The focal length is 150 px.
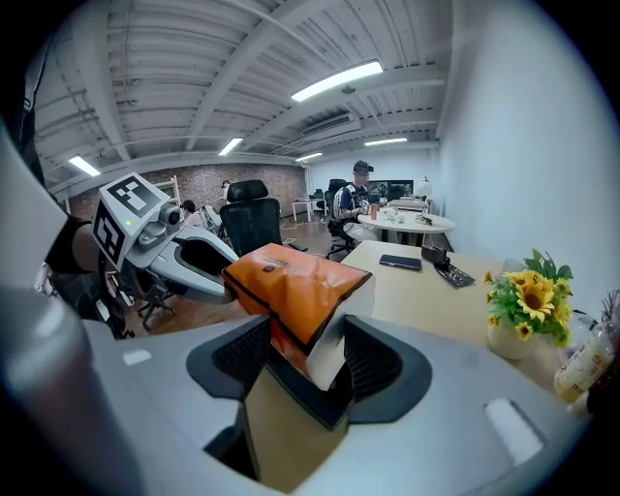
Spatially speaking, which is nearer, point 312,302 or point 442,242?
point 312,302

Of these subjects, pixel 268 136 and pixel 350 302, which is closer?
pixel 350 302

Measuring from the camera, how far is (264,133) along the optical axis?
3.118 m

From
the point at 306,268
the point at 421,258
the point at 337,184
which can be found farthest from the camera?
the point at 337,184

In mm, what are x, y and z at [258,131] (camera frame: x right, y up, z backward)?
(-1338, 3005, -3202)

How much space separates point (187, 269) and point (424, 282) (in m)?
0.588

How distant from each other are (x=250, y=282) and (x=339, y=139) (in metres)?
5.341

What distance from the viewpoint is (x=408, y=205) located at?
2288 millimetres

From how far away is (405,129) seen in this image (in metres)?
3.290

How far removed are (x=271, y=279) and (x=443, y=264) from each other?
0.634 m

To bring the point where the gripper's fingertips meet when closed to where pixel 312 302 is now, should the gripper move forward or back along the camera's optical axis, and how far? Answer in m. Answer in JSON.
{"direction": "back", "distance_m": 0.022}

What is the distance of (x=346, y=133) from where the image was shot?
11.699 ft

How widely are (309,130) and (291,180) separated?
8.477ft

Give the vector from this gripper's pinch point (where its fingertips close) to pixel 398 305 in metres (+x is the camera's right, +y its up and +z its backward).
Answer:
(0.247, -0.112, -0.230)

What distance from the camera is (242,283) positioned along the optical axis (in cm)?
11.0

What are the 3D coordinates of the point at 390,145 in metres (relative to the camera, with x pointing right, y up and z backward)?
(2.626, 3.136, -3.770)

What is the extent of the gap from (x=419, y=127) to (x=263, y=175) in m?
5.451

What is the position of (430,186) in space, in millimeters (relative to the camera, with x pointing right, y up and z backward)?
(981, 463, -925)

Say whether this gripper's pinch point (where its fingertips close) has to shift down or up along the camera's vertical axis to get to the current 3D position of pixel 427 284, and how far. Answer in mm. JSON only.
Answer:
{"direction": "down", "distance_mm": 77}

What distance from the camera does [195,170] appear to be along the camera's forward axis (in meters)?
3.405

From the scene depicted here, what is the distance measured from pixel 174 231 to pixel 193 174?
4.992m

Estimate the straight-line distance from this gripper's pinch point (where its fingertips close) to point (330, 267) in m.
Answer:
0.042

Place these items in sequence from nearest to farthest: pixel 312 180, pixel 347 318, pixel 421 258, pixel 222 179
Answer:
1. pixel 347 318
2. pixel 421 258
3. pixel 222 179
4. pixel 312 180

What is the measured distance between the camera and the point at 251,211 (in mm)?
1188

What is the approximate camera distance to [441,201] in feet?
10.117

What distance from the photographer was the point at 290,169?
5696mm

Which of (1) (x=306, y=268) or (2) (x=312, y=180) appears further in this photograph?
(2) (x=312, y=180)
